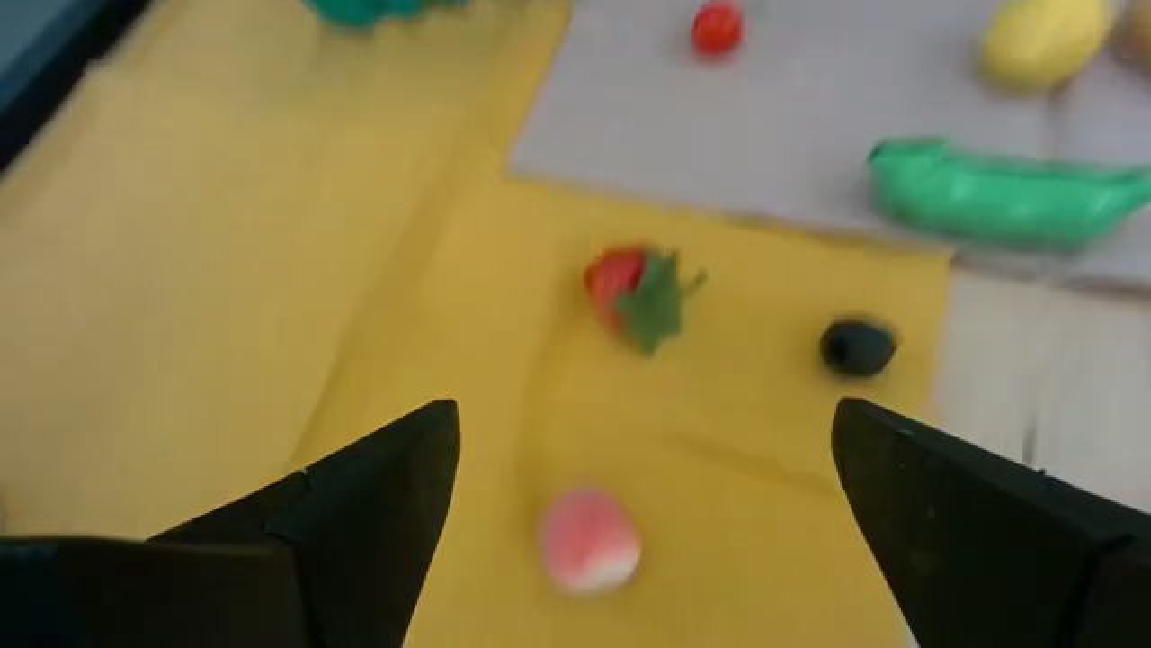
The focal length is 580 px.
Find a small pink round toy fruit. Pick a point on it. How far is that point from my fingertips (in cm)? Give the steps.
Where the fingertips would meet: at (635, 431), depth ~ 11.0 cm
Small pink round toy fruit: at (588, 540), depth ~ 17.2 cm
Ahead = object depth - fingertip depth = 17.2 - 11.0 = 6.2 cm
Right of the fingertips ~ -0.8 cm
Down from the fingertips ~ 4.3 cm
Distance = sqrt(ahead**2 + right**2 + down**2) = sqrt(6.2**2 + (-0.8)**2 + 4.3**2) = 7.6 cm
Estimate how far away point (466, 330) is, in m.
0.226
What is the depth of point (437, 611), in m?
0.184
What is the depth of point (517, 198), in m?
0.252
